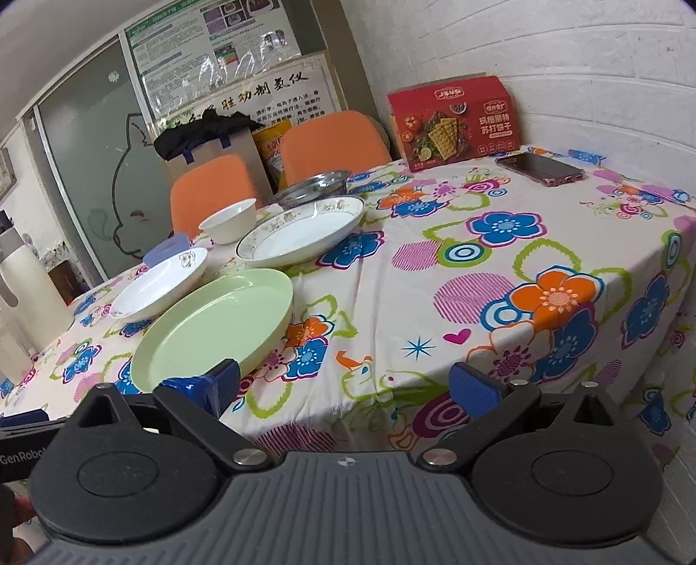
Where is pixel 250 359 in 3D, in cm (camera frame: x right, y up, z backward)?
(-7.1, -5.5, -22.4)

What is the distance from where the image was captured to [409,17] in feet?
2.29

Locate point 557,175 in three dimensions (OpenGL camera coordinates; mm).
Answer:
(282, 147, -357)

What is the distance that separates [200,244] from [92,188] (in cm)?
146.1

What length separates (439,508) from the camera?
42 mm

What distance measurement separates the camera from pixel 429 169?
561 millimetres

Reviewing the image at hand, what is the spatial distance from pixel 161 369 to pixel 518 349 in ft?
1.01

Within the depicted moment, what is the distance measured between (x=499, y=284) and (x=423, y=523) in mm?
224

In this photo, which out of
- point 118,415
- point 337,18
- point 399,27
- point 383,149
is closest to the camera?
point 118,415

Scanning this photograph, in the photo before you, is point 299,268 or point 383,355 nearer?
point 383,355

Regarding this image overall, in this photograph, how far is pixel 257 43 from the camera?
119.3 cm

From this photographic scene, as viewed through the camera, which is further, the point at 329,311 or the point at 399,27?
the point at 399,27

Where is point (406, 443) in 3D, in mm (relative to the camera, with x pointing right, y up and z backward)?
(40, -112, -206)

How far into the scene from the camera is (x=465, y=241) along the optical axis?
0.996 ft

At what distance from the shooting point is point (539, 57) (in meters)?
0.38

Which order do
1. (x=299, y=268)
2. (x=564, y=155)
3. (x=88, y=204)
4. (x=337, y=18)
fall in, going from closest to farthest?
(x=299, y=268)
(x=564, y=155)
(x=337, y=18)
(x=88, y=204)

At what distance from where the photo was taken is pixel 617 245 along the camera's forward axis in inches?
8.50

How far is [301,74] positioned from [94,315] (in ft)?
4.50

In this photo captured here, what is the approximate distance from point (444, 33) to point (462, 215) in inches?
23.54

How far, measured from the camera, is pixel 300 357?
0.24 meters

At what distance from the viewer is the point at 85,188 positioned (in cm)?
135.7

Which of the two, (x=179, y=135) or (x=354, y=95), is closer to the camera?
(x=179, y=135)

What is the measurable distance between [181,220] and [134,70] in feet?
3.19
